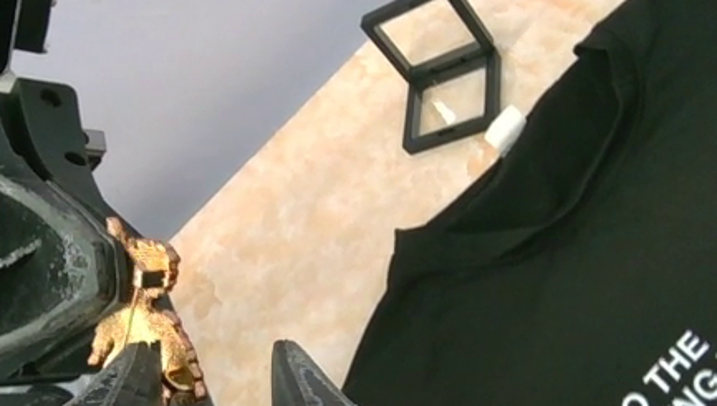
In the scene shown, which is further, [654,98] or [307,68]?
[307,68]

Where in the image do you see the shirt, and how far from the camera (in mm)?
(689, 186), 409 mm

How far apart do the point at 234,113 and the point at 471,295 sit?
0.351 metres

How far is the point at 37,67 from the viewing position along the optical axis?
59.1 centimetres

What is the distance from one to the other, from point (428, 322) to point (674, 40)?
0.218m

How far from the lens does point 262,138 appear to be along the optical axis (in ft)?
2.370

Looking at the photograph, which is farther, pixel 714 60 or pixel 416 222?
pixel 416 222

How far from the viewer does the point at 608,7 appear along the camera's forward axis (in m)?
0.520

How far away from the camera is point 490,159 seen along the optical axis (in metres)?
0.499

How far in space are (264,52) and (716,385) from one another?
47.3 centimetres

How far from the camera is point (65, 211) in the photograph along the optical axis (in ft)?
0.538

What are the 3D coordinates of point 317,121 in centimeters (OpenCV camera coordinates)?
(-3.8, -7.1, 63.8)

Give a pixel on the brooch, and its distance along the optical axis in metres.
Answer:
[153,322], 0.146 metres

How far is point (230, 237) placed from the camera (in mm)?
616

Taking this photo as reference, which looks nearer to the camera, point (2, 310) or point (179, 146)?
point (2, 310)

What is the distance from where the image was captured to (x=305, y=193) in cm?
59.3

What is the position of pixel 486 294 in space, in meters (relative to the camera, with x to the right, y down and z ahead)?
(0.072, 0.053, 0.432)

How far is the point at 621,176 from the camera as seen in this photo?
1.414 ft

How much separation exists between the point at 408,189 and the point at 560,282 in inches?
5.72
